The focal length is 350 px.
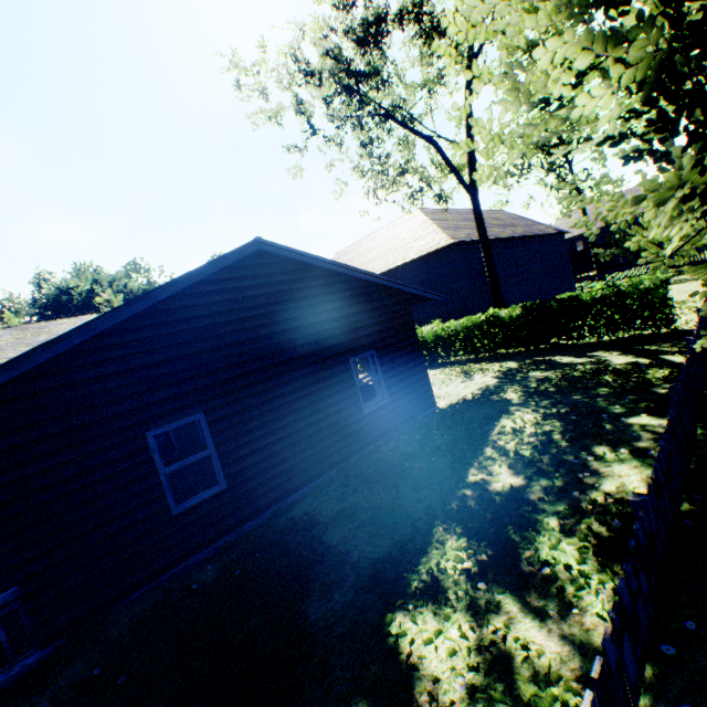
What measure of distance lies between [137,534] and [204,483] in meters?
4.96

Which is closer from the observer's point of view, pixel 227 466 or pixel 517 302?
pixel 227 466

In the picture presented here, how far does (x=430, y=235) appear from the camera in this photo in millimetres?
23078

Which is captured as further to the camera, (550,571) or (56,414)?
(56,414)

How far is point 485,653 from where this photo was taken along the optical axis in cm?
298

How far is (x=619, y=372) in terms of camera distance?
866 cm

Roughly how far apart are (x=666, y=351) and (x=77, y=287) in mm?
79957

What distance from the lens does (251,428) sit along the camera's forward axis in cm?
757

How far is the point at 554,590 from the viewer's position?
3.29 metres

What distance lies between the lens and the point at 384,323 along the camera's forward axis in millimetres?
10664

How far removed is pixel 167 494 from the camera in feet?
21.0

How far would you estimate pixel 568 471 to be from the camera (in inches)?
203

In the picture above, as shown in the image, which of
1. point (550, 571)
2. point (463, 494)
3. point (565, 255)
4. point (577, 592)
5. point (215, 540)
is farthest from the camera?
point (565, 255)

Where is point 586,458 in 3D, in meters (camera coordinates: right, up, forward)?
(3.54, -1.61, 5.39)

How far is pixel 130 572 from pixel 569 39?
7987 mm

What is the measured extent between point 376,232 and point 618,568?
99.8 feet

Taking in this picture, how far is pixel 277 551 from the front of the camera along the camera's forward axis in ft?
17.2

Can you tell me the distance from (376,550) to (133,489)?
432cm

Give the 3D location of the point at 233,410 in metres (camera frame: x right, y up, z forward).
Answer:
(-2.50, -1.19, 7.37)

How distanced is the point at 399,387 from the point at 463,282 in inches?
506

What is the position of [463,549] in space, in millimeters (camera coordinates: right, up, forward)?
(1297, -2314, 4172)

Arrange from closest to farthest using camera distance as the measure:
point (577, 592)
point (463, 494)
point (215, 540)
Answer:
point (577, 592), point (463, 494), point (215, 540)

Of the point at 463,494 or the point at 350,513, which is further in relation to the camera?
the point at 350,513
